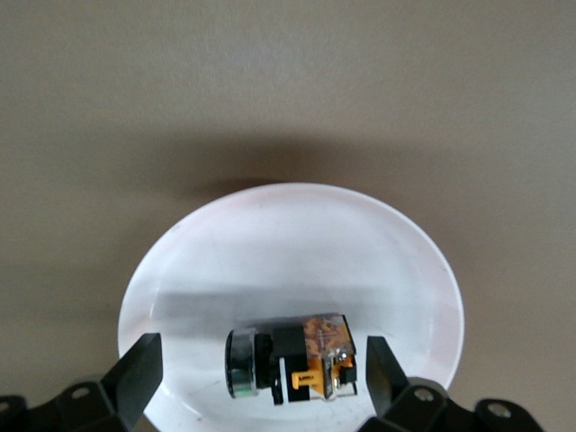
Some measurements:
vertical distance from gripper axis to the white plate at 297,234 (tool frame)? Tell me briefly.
Should be 0.048 metres up.
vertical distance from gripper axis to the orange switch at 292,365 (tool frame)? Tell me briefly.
Should be 0.014 metres down.
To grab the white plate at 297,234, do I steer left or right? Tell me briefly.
For the white plate at 297,234, it's right.
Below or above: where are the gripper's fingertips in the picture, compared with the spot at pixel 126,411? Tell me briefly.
In the picture, the gripper's fingertips are above the spot at pixel 126,411.
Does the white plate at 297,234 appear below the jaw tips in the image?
No.
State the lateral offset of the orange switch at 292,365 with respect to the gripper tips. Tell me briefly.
It's 0.012 metres to the right.
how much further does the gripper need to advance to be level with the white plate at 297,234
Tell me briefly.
0.027 metres ahead.
